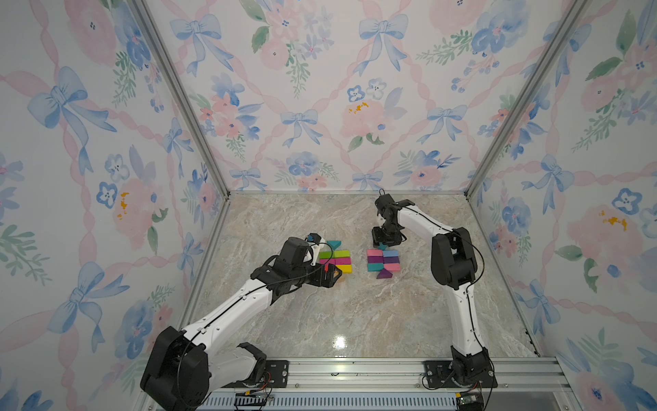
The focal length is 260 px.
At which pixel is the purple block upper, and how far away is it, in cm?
(372, 259), 99.8 cm
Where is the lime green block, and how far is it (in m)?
(339, 253), 1.015 m
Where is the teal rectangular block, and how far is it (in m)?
(371, 267), 0.986 m
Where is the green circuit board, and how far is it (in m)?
(472, 399), 0.744 m
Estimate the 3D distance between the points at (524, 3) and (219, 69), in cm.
92.3
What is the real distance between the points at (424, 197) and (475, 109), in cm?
41.7
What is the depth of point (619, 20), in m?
0.611
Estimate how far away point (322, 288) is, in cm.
92.9
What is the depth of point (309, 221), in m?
1.125
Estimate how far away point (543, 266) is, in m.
0.834
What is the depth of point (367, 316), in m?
0.868
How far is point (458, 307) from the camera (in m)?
0.635
